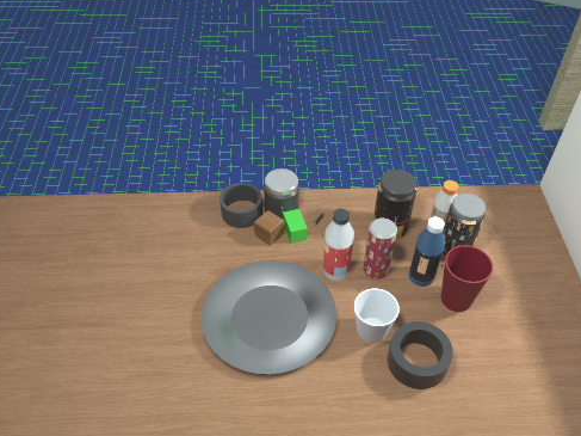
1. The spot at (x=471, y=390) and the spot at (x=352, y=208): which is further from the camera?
the spot at (x=352, y=208)
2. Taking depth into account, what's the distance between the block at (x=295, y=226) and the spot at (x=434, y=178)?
approximately 5.2 ft
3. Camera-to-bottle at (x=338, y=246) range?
approximately 3.7 ft
